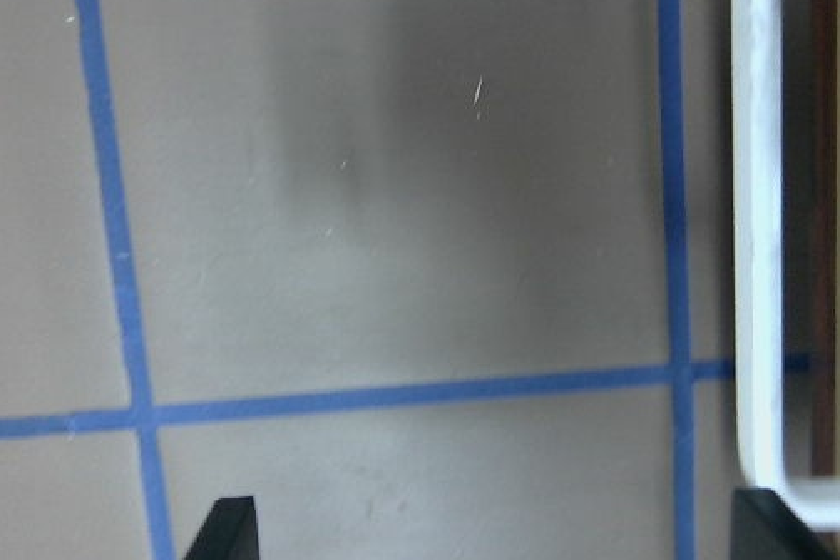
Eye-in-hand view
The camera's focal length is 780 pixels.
(1) Would the hand remain short of the white handle located at (830, 504) following a 7 cm forward move along its axis?
A. Yes
B. No
Solution: A
(2) Is the gripper more to the left than the white handle located at (830, 504) is?
A. No
B. Yes
Solution: B
